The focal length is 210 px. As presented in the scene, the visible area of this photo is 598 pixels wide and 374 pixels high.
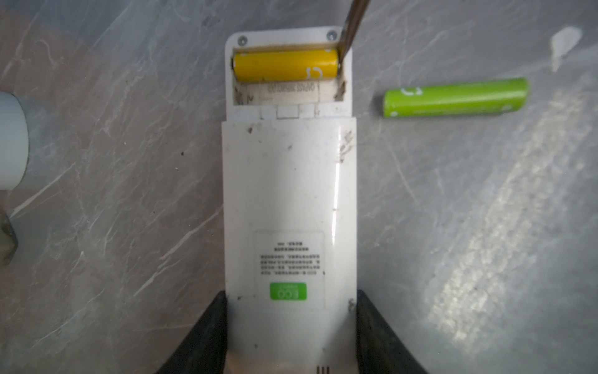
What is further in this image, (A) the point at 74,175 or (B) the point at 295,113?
(A) the point at 74,175

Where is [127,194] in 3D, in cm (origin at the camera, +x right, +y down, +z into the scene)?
(-11.8, 0.7, 15.1)

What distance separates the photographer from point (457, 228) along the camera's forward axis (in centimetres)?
8.3

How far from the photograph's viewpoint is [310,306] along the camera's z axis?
0.277 feet

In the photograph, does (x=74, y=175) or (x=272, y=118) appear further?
(x=74, y=175)

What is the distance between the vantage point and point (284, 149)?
8.3 cm

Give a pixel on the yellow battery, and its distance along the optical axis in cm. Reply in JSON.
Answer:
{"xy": [286, 66], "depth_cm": 8.4}

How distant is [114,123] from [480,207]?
22.2 cm

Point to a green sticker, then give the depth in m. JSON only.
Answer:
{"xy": [288, 290], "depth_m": 0.085}

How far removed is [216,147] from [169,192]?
4.6 cm

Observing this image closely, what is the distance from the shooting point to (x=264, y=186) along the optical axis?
0.084 metres

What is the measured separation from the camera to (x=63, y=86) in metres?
0.177

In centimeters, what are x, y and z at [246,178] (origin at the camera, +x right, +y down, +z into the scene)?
(-1.8, -0.2, 8.5)

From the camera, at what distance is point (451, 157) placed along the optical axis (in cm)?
8.3

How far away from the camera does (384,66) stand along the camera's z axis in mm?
90

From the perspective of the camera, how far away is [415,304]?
0.292ft

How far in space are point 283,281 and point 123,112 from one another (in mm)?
159

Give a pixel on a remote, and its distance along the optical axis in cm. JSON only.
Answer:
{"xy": [290, 200], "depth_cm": 8.3}

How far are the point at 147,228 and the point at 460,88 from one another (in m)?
0.186

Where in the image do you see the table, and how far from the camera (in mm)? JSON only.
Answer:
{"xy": [129, 162], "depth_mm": 150}
